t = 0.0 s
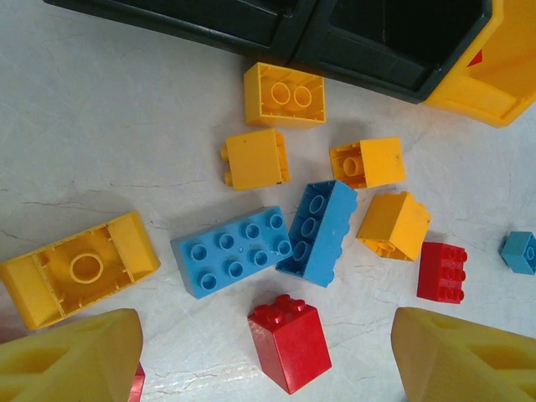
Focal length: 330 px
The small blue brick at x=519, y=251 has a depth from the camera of 32.5 centimeters.
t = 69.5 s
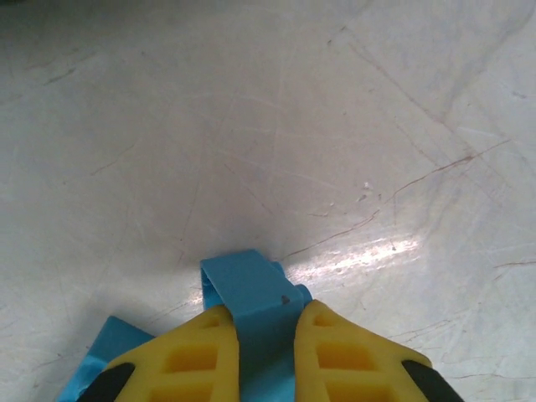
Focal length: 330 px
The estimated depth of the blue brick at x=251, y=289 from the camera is 9.1 centimeters.
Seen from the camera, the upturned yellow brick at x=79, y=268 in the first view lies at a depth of 14.5 centimeters.
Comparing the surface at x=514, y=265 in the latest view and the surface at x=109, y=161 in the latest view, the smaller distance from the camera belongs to the surface at x=109, y=161 in the latest view.
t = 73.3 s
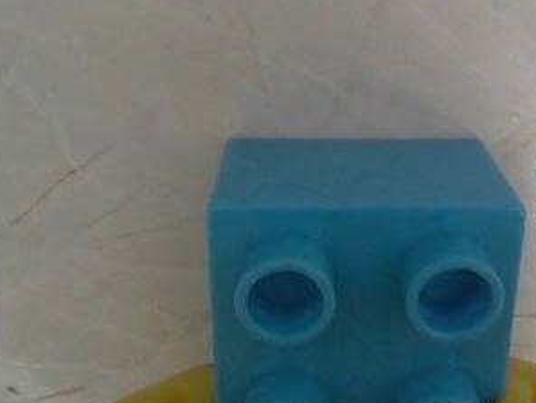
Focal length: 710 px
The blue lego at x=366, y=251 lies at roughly 7.0 centimeters from the camera.
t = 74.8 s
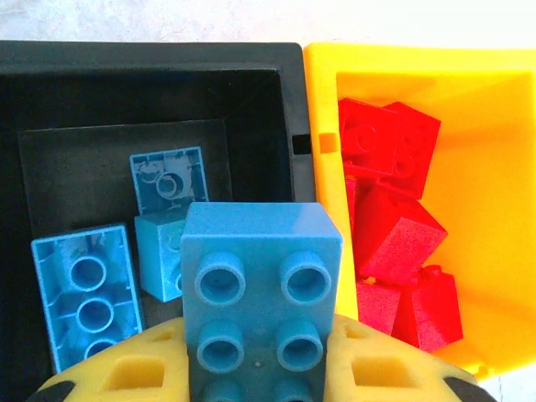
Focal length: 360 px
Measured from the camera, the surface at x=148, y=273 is 14.6 centimeters away.
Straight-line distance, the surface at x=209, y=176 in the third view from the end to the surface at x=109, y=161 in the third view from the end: 3.1 centimeters.
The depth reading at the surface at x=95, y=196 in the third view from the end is 10.2 centimeters.
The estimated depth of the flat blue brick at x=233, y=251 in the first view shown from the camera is 18.1 centimeters.
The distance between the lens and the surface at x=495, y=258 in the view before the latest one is 7.0 centimeters.
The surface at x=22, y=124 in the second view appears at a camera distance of 9.4 centimeters.
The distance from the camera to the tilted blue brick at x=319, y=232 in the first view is 19.3 centimeters.
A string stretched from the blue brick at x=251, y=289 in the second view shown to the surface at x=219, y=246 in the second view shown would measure 2.4 centimeters.
